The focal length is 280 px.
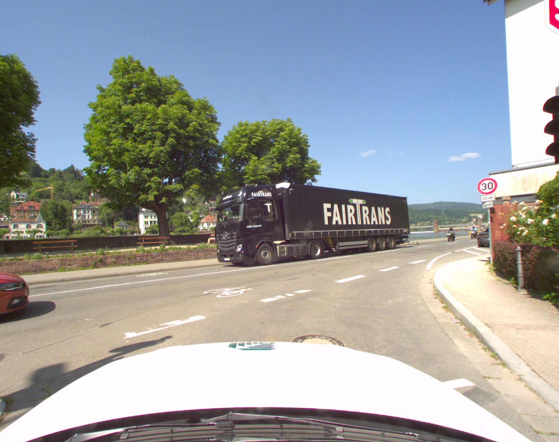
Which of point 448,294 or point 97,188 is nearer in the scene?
point 448,294

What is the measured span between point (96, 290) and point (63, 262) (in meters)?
7.20

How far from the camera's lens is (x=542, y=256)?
5497mm

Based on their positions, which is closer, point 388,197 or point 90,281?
point 90,281

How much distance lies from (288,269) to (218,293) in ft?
15.0

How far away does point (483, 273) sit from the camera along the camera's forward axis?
8.88 m

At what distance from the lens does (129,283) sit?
8.76 meters

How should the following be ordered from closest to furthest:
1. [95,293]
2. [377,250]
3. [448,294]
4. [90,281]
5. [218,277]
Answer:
[448,294] < [95,293] < [218,277] < [90,281] < [377,250]

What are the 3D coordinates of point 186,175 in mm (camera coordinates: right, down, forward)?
(-7278, -3434, 21434)

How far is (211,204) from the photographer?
23.7 meters

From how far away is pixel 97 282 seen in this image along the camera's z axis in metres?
9.35

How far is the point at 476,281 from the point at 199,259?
13.9 metres

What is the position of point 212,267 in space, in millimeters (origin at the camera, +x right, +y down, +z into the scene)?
(-3359, 2260, 13723)

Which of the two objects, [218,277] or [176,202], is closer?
[218,277]

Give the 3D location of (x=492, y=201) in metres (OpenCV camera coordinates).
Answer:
(7.30, -0.65, 10.83)

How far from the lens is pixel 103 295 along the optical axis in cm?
687

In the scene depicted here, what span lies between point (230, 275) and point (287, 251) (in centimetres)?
512

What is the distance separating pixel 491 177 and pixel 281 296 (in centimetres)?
898

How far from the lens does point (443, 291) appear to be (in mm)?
6451

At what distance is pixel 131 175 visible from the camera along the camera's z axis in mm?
18961

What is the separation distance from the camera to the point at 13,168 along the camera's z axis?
15.6m

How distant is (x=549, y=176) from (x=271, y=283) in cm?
979

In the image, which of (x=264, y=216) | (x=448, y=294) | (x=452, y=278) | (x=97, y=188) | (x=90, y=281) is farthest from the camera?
(x=97, y=188)
